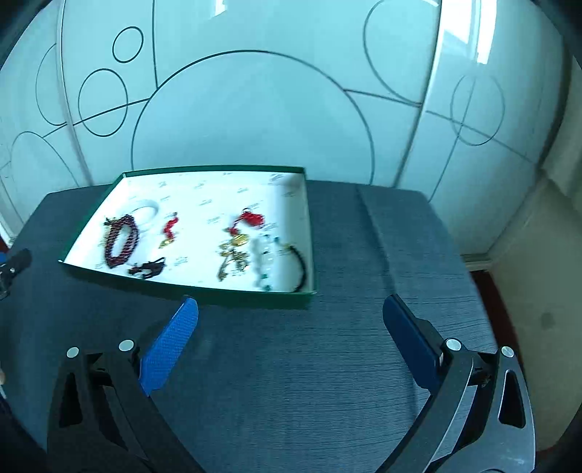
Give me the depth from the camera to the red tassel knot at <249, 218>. 282 millimetres
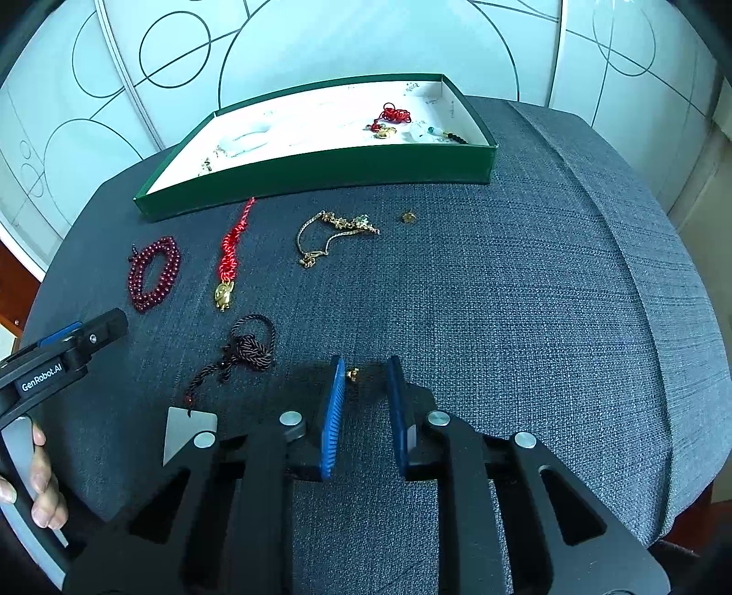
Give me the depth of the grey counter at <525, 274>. 148 millimetres
